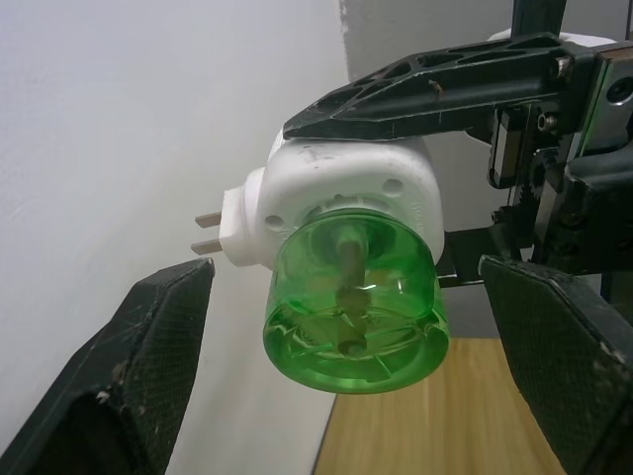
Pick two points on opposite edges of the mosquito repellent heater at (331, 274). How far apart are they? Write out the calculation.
Physical span ≈ 6.3 cm
Edges: (325, 141), (337, 392)
Apparent span = √((337 - 325)² + (392 - 141)²) = 251 px
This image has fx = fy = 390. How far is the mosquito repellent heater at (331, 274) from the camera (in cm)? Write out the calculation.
Depth = focal length × physical span / apparent span = 390 × 6.3 / 251 = 9.8 cm
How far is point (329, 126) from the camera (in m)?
0.099
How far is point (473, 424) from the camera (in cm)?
38.4
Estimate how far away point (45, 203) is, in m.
0.142
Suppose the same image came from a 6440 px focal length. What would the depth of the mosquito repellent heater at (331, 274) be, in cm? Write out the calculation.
Depth = focal length × physical span / apparent span = 6440 × 6.3 / 251 = 161.6 cm
